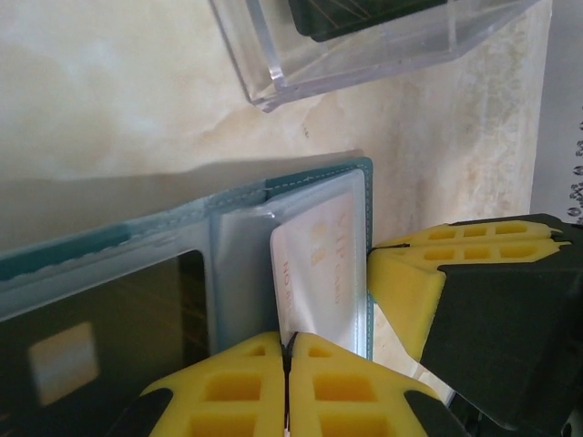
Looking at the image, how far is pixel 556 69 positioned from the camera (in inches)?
18.01

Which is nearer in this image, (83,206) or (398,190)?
(83,206)

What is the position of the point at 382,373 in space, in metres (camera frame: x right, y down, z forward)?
(0.019, 0.029, 0.069)

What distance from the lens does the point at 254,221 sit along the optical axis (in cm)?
8.6

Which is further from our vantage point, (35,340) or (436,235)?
(436,235)

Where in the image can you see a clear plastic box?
[363, 64]

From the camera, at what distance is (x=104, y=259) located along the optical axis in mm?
71

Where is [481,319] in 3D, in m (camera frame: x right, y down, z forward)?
(0.060, 0.030, 0.109)

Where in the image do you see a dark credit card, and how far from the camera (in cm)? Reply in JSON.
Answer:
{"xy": [109, 338], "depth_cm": 7.3}

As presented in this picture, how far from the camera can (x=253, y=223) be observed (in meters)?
0.086

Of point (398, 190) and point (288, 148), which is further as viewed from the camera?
point (398, 190)

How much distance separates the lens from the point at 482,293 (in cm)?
10.7

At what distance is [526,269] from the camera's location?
0.100 metres

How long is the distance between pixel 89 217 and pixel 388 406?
0.209ft

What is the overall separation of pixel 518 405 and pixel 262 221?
10.0cm

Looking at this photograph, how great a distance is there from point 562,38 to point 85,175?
581 mm

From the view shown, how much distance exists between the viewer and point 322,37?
0.094 metres

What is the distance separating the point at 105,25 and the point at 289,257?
0.062 m

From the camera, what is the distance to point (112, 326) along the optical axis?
2.87 inches
